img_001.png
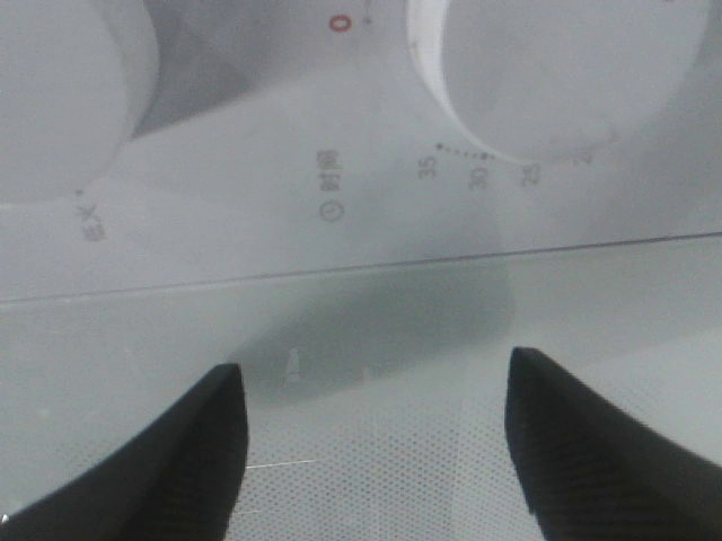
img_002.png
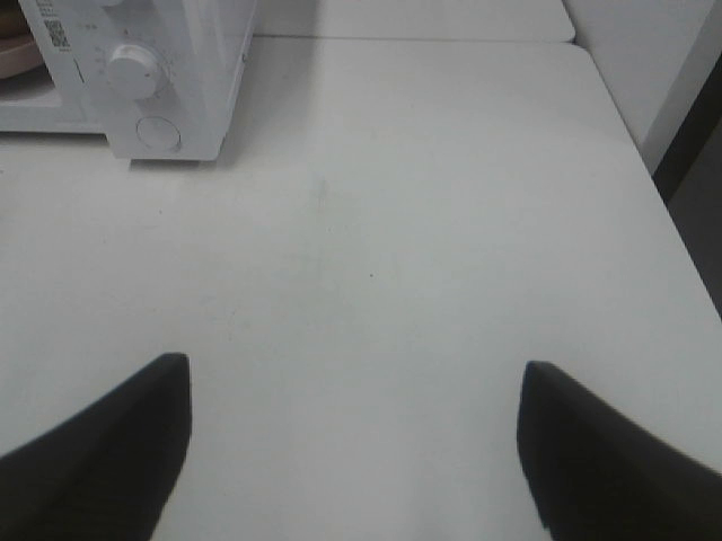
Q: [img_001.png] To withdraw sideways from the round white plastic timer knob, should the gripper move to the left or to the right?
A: Left
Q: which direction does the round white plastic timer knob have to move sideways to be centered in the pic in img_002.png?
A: Right
